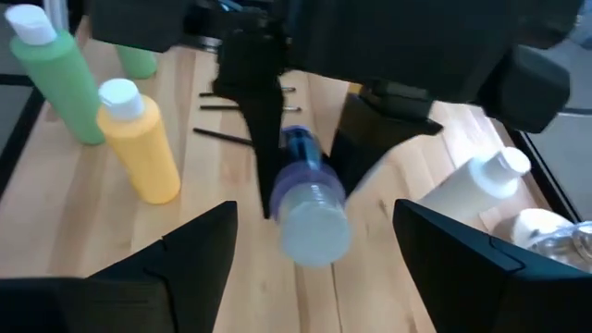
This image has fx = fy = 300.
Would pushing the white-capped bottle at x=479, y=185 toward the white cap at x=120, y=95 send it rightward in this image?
No.
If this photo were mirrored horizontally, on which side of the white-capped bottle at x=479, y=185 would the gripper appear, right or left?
Right.
